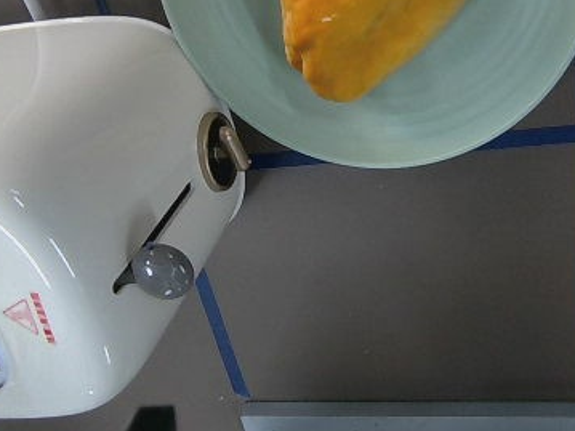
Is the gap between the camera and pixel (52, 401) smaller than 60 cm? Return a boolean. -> true
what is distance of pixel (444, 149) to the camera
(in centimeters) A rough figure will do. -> 36 cm
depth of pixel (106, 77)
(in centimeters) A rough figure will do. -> 33 cm
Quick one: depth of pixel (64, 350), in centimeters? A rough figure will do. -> 29 cm
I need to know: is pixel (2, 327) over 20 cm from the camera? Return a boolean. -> true
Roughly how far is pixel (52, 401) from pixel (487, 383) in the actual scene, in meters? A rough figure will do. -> 0.27 m
